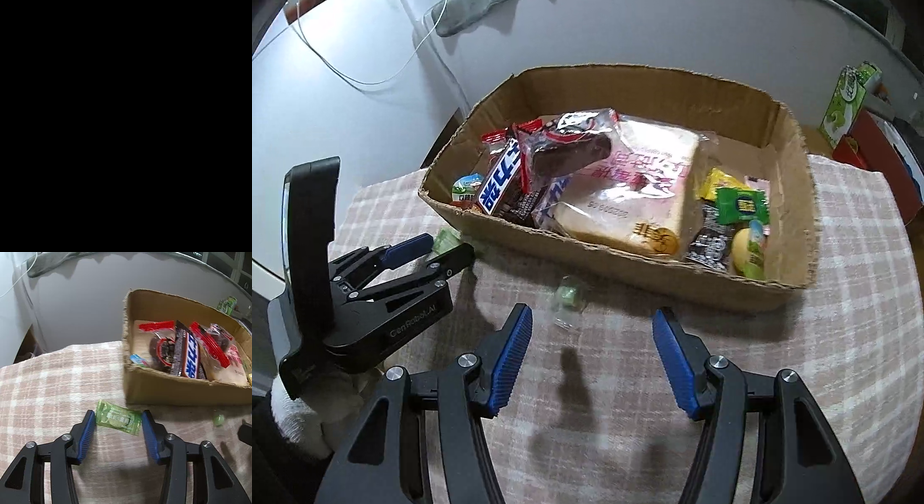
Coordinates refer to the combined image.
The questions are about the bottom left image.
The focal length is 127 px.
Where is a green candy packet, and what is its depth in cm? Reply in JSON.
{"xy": [118, 420], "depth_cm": 12.3}
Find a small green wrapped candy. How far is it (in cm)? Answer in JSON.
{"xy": [218, 420], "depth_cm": 11.7}
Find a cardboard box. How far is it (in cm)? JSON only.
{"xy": [189, 392], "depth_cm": 8.8}
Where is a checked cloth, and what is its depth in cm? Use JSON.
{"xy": [28, 392], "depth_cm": 13.4}
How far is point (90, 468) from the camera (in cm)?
9.6
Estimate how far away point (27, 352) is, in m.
0.524
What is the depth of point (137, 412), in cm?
12.7
